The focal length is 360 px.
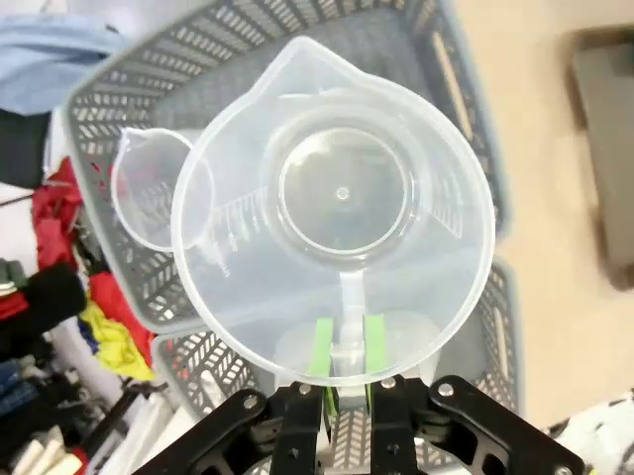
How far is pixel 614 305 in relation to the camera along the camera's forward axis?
0.34m

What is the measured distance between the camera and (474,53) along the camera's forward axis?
28.8cm

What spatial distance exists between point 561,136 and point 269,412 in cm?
36.1

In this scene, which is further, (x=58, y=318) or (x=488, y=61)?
(x=58, y=318)

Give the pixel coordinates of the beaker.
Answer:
(338, 198)

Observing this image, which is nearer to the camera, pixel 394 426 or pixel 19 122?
pixel 394 426

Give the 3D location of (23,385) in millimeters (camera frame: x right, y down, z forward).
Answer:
(-913, 440, 771)

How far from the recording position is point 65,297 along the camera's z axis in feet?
3.77

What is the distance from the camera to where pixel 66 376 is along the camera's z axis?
5.784 feet

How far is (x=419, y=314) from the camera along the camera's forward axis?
12.5 cm

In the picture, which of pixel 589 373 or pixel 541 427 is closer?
pixel 589 373

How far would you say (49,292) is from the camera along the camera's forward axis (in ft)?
3.49

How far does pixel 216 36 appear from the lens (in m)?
0.25

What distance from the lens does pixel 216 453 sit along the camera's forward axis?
3.25 inches

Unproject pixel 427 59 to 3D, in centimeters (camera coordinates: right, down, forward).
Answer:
(9.3, -15.7, 27.1)

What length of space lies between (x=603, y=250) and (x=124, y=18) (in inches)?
70.25

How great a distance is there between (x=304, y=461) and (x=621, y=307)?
46.7 cm

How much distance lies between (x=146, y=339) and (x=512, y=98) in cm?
145.6
